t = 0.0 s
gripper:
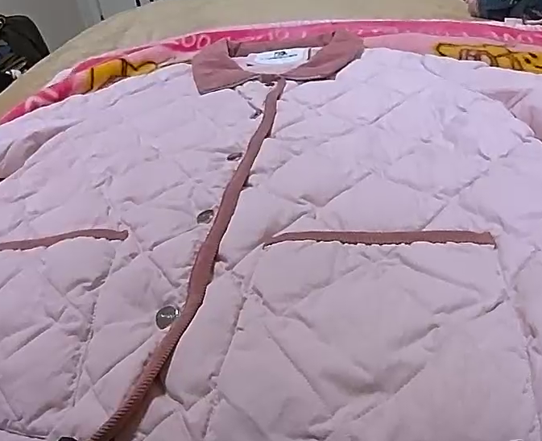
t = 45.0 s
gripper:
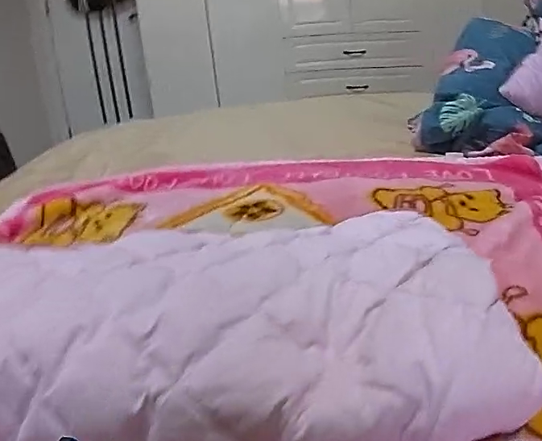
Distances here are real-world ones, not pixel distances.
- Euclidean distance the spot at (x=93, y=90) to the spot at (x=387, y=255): 3519 millimeters
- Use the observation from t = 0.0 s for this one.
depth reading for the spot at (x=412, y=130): 432 millimeters
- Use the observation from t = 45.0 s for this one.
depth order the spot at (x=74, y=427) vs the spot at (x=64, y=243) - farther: The spot at (x=64, y=243)
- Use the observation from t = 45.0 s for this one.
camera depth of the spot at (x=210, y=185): 914 millimeters
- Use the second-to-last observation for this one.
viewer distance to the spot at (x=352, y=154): 408 millimeters
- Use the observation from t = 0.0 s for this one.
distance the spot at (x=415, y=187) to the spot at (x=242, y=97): 301 millimeters
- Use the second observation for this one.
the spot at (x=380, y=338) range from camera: 278 millimeters
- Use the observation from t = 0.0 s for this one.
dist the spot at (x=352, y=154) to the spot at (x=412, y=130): 70 millimeters
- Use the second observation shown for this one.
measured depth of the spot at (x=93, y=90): 3437 millimeters
